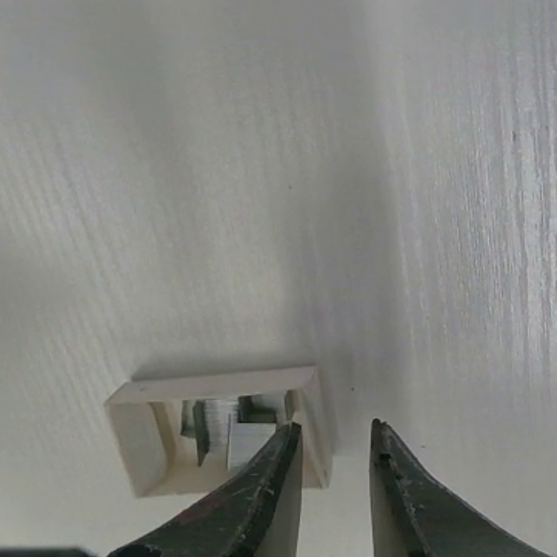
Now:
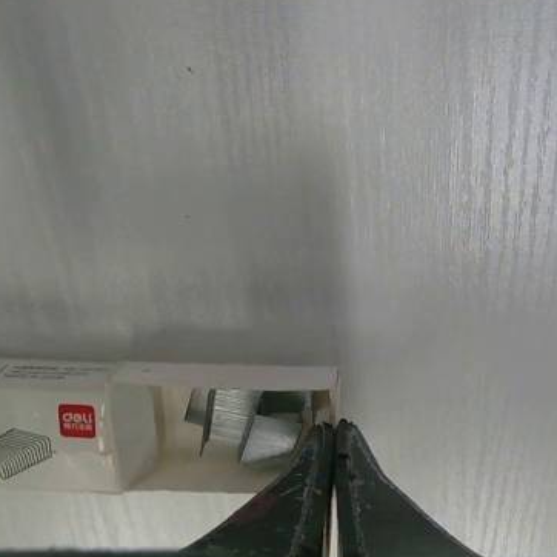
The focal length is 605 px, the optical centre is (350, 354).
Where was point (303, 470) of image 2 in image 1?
on the gripper
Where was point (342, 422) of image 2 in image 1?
on the gripper
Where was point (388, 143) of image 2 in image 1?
[75, 363]
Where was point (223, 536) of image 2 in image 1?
on the gripper
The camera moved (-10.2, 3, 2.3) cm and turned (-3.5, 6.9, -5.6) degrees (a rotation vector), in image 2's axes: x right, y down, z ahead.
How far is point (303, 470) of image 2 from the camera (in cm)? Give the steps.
In image 1: it moves with the camera, so can't triangulate
Estimated depth ≈ 10.9 cm
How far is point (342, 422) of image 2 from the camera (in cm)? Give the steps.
In image 1: it moves with the camera, so can't triangulate
Estimated depth ≈ 14.3 cm
